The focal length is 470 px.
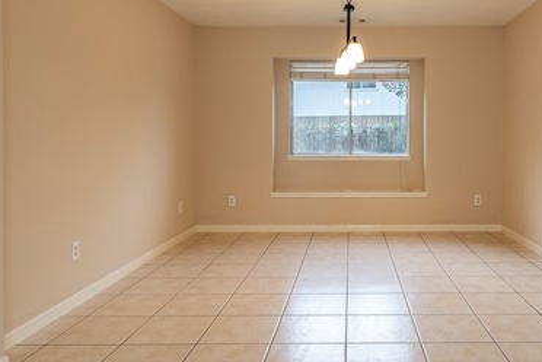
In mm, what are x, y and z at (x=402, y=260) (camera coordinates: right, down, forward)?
(1224, 725, 4244)

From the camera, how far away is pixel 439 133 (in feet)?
17.4

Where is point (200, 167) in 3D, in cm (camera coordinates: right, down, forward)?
(-81, -19, 580)

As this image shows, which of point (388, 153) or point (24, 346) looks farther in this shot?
point (388, 153)

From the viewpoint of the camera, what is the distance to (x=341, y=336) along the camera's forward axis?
8.90ft

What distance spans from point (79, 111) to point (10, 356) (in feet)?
5.02

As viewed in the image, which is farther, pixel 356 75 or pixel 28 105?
pixel 356 75

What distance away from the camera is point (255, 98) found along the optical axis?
5.60 meters

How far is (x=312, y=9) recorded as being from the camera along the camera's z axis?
466 centimetres

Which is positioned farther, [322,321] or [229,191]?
[229,191]

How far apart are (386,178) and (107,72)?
3.52 metres

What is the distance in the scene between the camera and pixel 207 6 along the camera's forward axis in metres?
4.73

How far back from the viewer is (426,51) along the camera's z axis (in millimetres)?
5249

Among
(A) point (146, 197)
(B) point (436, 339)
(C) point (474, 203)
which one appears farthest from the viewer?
(C) point (474, 203)

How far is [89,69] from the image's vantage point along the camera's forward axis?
3491mm

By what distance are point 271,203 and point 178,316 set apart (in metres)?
2.64

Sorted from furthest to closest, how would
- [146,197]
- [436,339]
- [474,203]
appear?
[474,203], [146,197], [436,339]

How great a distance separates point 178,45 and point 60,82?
2154 millimetres

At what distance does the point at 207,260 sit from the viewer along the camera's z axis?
180 inches

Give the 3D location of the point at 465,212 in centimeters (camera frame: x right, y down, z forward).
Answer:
(233, 38, 536)

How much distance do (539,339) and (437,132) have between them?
3194 millimetres

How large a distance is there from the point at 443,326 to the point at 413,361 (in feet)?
1.65

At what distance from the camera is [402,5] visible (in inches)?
172
